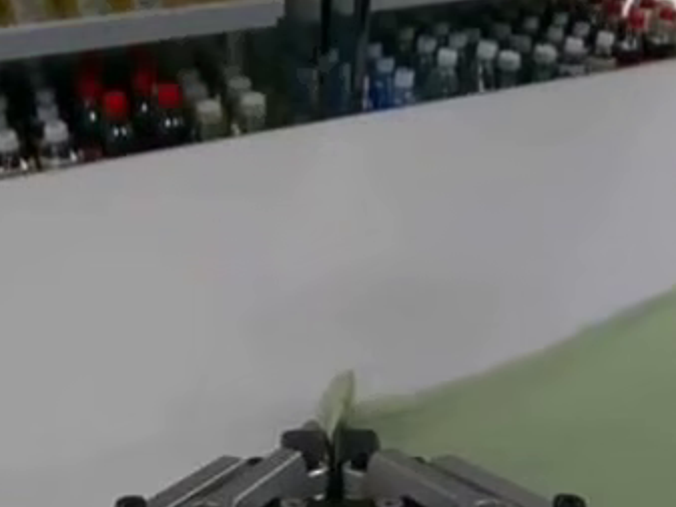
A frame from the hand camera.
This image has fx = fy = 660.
The depth of the surface at 209,227 is 345 millimeters.
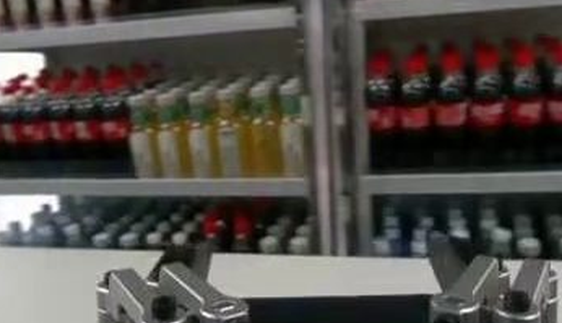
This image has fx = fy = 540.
The depth of the surface at 315,247 is 1117 millimeters.
